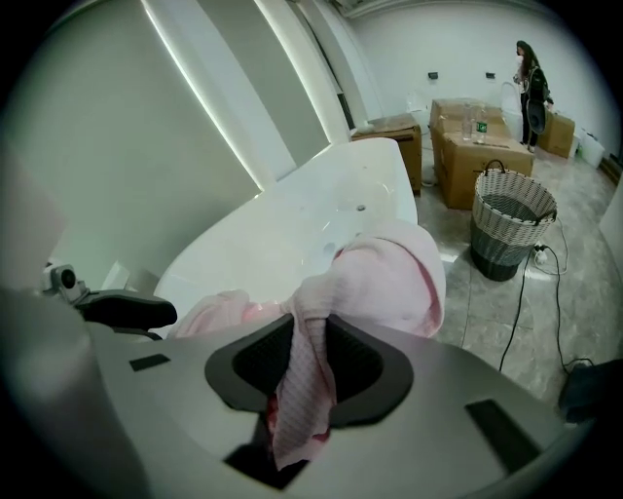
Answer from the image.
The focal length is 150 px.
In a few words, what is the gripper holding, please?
A pink cloth

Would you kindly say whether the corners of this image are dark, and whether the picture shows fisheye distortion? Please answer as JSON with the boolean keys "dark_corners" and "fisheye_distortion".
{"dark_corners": true, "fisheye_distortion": true}

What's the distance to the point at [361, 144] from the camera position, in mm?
853

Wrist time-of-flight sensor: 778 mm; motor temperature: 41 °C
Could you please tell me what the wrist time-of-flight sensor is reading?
The wrist time-of-flight sensor is reading 778 mm.

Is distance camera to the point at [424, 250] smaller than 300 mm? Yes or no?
yes

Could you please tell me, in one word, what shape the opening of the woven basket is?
Round

